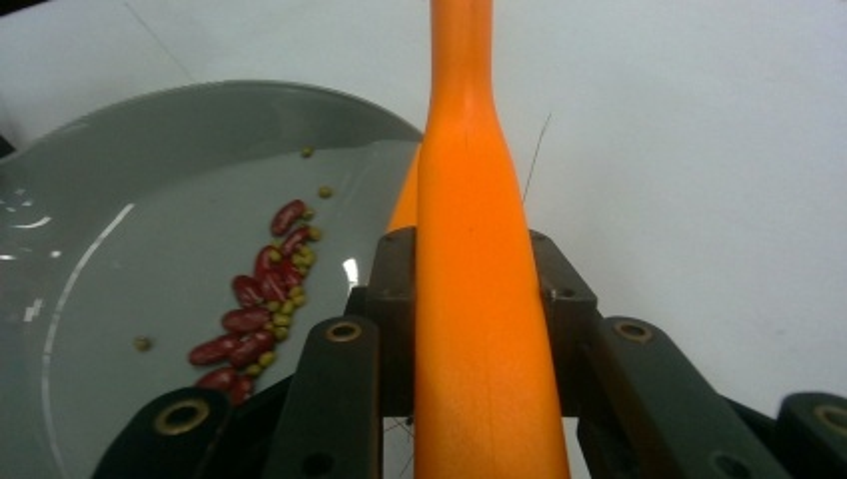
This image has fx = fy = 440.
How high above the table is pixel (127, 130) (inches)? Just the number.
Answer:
1.0
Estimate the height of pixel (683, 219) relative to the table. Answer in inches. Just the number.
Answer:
0.0
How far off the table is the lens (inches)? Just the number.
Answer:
5.4
